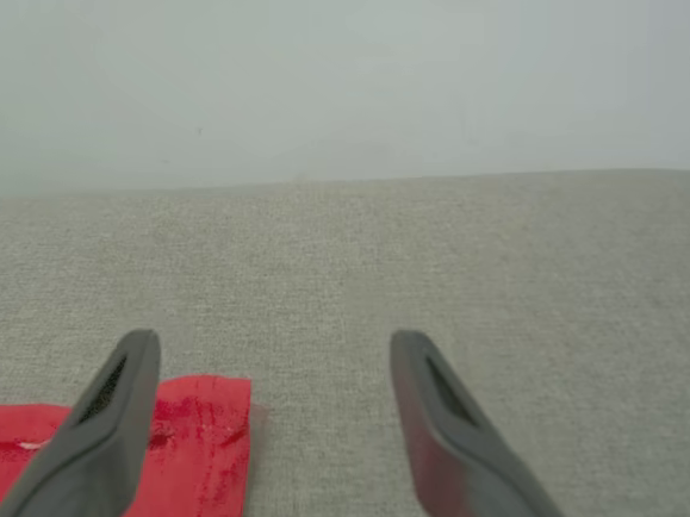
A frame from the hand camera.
less depth (the hem located at (209, 463) vs the point at (646, 72)): the hem located at (209, 463)
further back: the point at (429, 263) or the white wall located at (221, 35): the white wall located at (221, 35)
line length the white wall located at (221, 35) to the hem located at (209, 463): 16 inches
